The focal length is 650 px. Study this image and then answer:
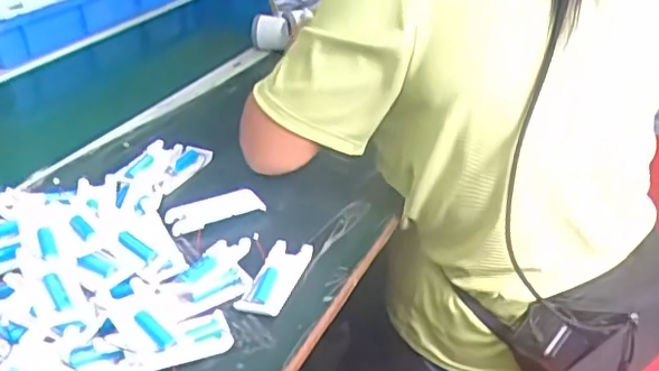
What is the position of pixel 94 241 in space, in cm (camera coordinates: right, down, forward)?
(-21.4, 5.2, 61.0)

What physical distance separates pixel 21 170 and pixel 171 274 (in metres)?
0.758

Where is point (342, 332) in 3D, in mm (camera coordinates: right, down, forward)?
(29, 312, 1362)

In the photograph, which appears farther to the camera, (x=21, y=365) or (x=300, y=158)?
(x=300, y=158)

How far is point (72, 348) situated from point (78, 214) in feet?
0.509

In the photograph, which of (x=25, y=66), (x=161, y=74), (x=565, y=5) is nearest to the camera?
(x=565, y=5)

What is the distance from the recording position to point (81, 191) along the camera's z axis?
73.8cm

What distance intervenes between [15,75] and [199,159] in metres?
0.537

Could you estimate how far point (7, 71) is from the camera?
114.7 centimetres

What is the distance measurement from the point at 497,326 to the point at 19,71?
0.932m

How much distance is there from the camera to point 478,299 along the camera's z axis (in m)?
0.711

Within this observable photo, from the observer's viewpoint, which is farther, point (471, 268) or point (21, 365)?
point (471, 268)

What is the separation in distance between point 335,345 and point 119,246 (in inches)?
33.03

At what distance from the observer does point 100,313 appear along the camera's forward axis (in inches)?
21.78

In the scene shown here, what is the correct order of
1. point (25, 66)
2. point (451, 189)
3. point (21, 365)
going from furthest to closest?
point (25, 66) > point (451, 189) > point (21, 365)

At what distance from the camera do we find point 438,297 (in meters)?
0.749

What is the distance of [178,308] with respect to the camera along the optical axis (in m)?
0.597

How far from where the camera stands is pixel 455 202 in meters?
0.674

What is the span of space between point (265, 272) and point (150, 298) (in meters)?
0.107

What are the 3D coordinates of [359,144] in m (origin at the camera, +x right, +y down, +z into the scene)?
(0.033, -0.043, 0.688)

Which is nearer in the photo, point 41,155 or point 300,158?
point 300,158

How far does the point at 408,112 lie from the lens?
63.7 centimetres

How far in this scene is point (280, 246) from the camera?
2.159 ft
